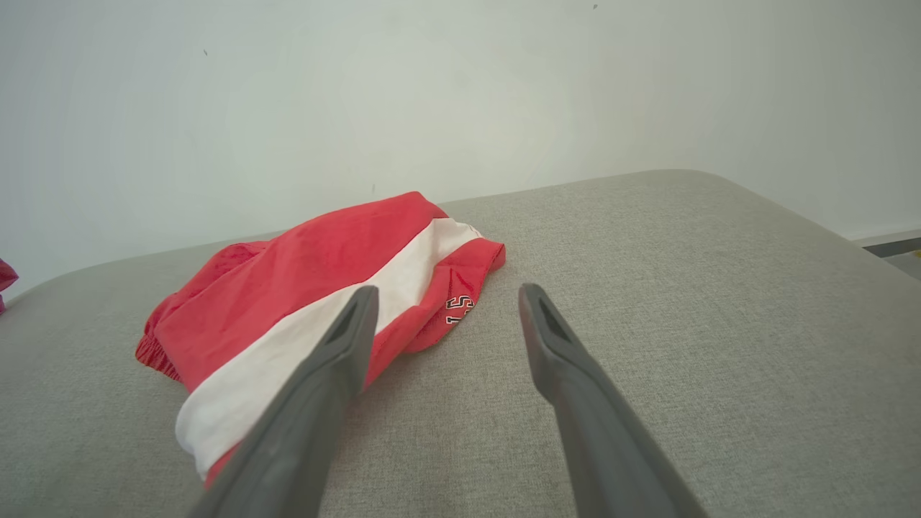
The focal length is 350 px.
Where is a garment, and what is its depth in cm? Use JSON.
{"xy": [238, 326], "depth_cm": 19.0}
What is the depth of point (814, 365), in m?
0.187
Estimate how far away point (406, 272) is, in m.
0.229
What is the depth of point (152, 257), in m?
0.473
